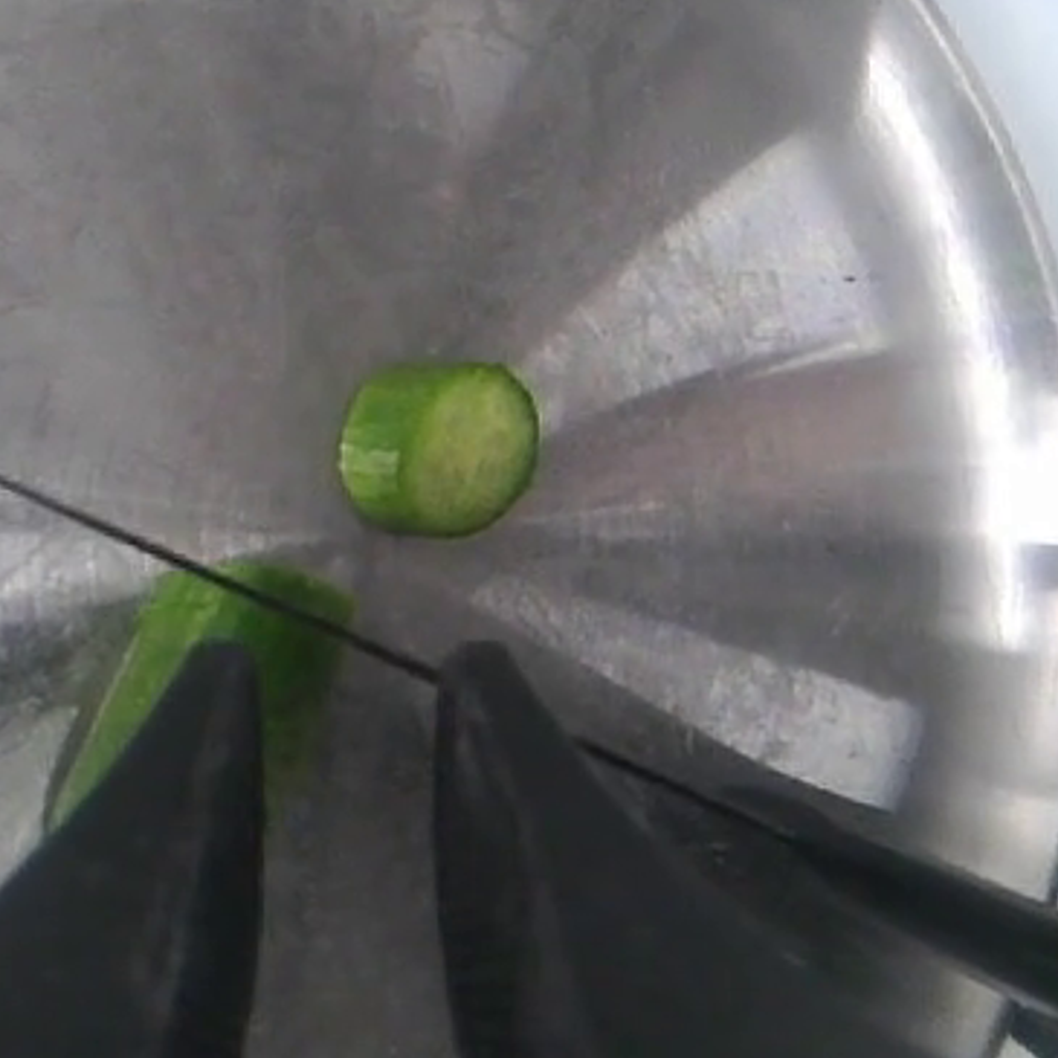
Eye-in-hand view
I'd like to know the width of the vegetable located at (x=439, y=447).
2.7cm
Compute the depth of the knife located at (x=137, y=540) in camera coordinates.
17.1cm
